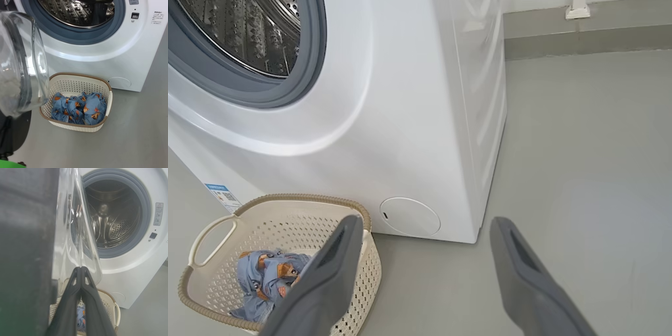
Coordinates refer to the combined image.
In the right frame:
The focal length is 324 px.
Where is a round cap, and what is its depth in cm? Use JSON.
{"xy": [410, 216], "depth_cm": 52.8}
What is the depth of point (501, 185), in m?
0.64
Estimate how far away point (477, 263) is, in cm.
52.6
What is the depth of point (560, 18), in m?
1.01
